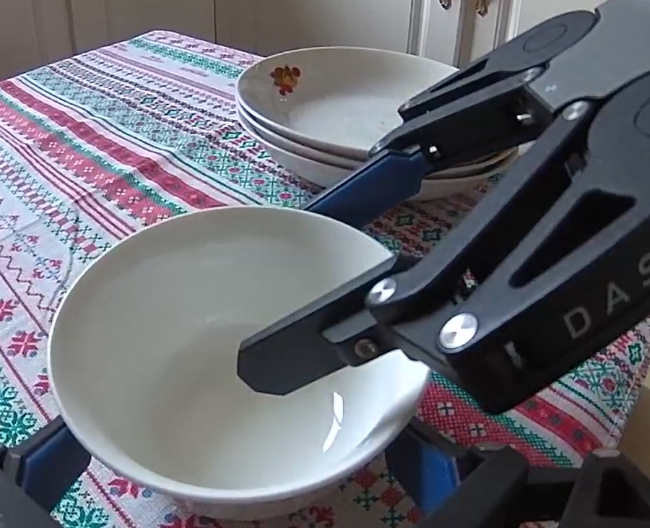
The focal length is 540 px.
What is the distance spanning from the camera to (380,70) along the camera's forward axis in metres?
0.395

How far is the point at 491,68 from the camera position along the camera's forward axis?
17.1 centimetres

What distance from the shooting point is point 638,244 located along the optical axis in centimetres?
7.7

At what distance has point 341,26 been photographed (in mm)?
983

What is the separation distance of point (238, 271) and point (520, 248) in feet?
0.372

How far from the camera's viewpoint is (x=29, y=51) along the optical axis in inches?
34.77

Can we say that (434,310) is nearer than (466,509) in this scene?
No

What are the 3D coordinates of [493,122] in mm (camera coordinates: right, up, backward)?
(55, 45, -162)

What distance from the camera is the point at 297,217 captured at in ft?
0.598

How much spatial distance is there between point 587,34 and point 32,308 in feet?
0.814

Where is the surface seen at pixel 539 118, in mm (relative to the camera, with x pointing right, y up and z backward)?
(63, 41, -142)

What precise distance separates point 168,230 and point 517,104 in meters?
0.121

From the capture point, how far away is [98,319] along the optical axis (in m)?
0.155

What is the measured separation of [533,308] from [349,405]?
0.092m

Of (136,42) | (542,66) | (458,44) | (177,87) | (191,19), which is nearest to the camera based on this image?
(542,66)

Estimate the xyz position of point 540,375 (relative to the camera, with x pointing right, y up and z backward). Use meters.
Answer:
(0.038, -0.019, -0.088)

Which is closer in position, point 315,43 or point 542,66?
point 542,66

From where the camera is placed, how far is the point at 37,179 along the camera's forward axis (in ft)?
1.025

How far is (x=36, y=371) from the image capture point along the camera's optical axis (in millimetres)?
193

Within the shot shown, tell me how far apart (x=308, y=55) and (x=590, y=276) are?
345mm

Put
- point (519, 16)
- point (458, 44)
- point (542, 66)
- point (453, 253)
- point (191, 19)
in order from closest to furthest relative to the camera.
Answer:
point (453, 253) < point (542, 66) < point (519, 16) < point (458, 44) < point (191, 19)

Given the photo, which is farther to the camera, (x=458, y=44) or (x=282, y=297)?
(x=458, y=44)

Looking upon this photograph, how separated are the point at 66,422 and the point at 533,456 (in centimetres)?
15.6
